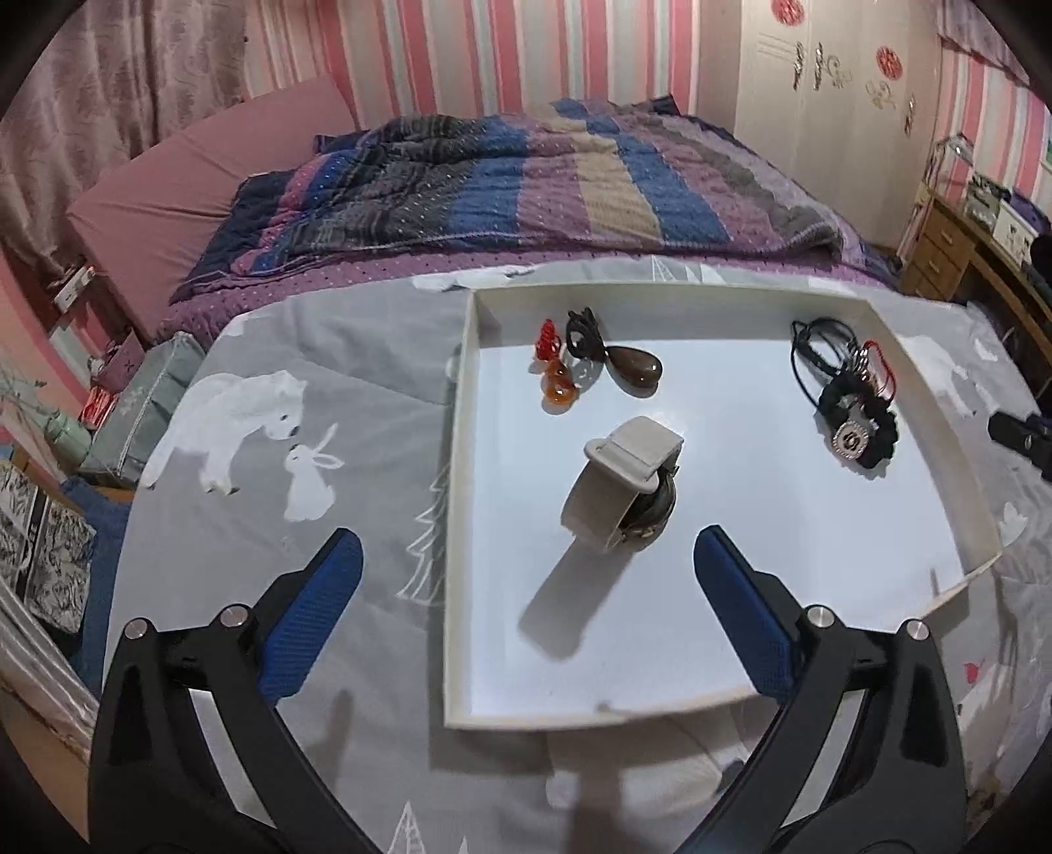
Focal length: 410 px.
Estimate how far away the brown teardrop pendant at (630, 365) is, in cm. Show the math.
Real size ~ 3.3 cm
Opposite edges: (608, 359), (660, 375)
Size in pixels = sqrt((660 - 608)**2 + (375 - 359)**2) = 54 px
Depth = focal length * real size / size in pixels = 410 * 3.3 / 54 = 25.1 cm
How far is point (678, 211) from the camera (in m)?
0.824
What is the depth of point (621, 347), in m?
0.243
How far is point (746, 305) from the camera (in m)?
0.254
